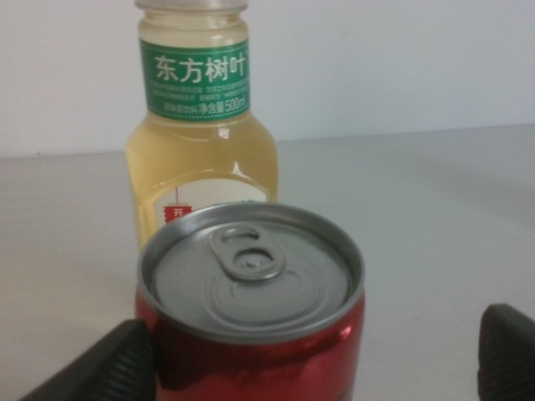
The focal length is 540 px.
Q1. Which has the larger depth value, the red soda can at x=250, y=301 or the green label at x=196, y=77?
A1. the green label

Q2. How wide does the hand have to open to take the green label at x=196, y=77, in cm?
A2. 2.5cm

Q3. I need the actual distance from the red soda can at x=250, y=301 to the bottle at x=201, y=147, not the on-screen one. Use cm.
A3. 9.5cm

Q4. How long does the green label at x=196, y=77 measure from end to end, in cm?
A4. 3.7cm

